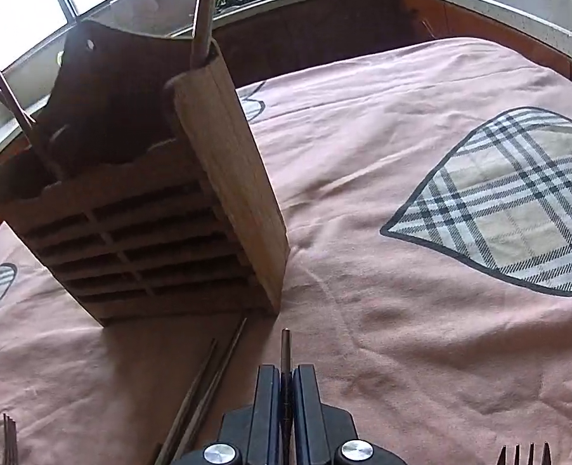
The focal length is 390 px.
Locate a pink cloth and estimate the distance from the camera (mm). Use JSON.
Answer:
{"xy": [463, 347], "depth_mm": 164}

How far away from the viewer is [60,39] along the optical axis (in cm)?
159.1

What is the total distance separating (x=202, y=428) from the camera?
0.174 metres

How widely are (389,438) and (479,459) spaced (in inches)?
1.60

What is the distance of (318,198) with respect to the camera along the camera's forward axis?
290mm

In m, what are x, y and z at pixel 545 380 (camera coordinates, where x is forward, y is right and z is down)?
(0.137, 0.116, 0.062)

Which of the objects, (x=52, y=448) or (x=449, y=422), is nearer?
(x=449, y=422)

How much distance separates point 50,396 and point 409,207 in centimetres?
28.0

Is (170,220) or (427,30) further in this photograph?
(427,30)

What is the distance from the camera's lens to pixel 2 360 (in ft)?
0.853

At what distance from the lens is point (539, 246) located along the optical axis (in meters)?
0.188

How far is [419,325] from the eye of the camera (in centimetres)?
18.3

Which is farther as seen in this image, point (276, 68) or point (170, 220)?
point (276, 68)

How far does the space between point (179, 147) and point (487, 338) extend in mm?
161

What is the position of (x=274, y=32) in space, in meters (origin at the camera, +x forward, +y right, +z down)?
(1.161, -0.034, -0.659)

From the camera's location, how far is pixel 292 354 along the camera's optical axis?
7.66 inches

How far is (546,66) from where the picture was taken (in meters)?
0.393

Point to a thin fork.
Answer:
(286,351)

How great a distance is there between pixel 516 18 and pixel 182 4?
1536mm
